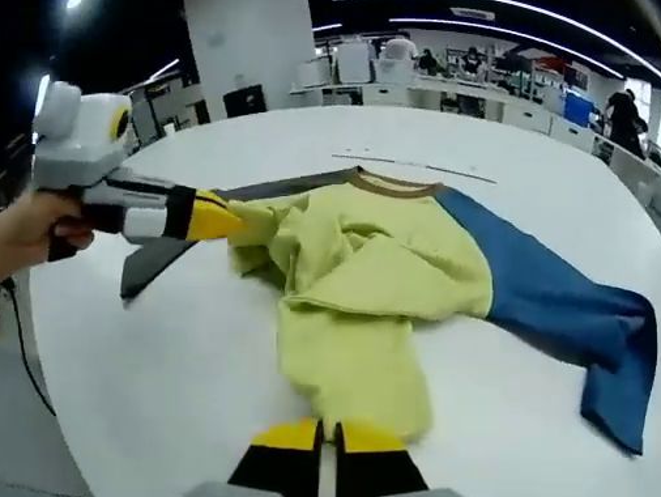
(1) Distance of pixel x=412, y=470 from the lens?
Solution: About 6.2 cm from the camera.
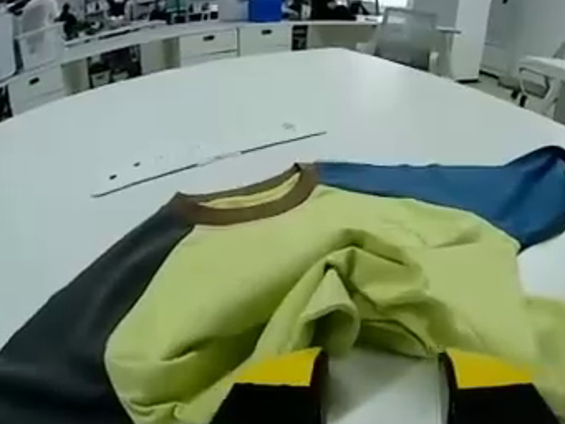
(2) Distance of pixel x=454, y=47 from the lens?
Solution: About 352.4 cm from the camera.
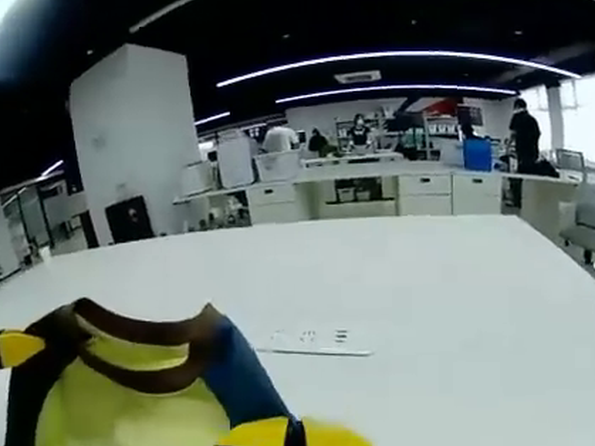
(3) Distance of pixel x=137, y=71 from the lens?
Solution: About 232.9 cm from the camera.
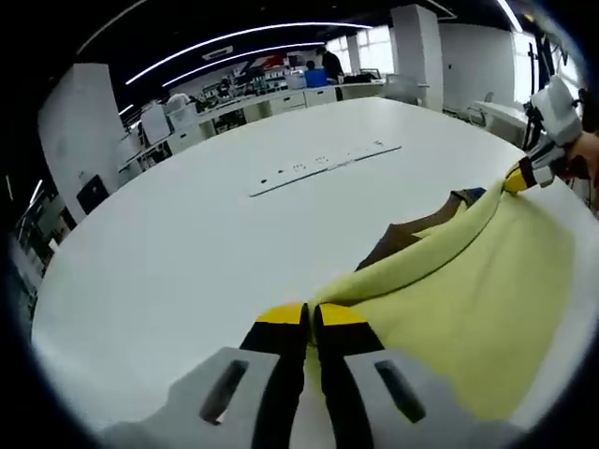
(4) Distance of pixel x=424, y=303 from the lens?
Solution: About 12.1 cm from the camera.
